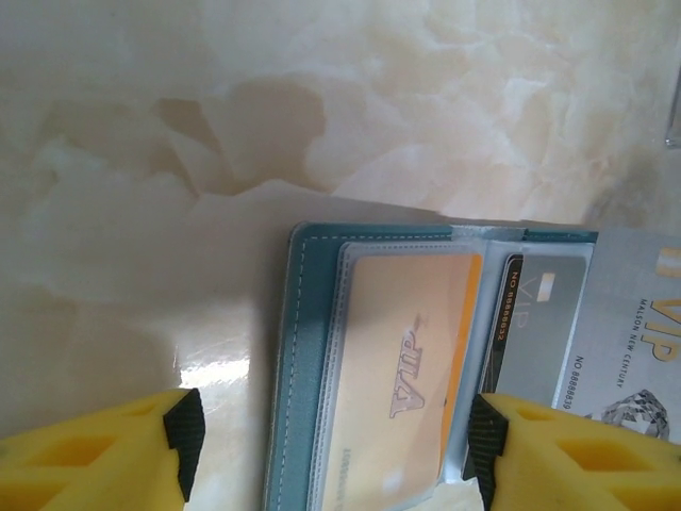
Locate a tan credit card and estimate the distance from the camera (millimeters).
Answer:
(410, 351), 125 millimeters

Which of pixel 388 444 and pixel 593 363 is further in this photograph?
pixel 593 363

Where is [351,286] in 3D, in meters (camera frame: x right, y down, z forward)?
(0.005, 0.007, 0.108)

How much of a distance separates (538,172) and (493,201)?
0.087 ft

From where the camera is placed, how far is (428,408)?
0.137 m

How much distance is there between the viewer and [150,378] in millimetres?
98

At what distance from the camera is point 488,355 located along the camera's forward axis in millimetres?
147

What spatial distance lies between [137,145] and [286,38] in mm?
41

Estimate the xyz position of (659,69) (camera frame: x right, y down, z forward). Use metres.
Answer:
(0.147, -0.085, 0.187)

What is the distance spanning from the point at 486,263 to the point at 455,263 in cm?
1.5

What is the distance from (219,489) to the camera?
4.53 inches

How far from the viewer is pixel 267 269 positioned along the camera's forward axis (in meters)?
0.107

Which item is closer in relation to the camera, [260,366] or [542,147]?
[260,366]

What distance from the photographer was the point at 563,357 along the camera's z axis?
0.179 metres

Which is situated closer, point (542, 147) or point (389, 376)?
point (389, 376)

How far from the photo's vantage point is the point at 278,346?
0.114 meters

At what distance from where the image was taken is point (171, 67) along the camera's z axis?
0.085 meters

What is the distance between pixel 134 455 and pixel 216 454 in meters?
0.053

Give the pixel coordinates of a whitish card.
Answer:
(638, 330)
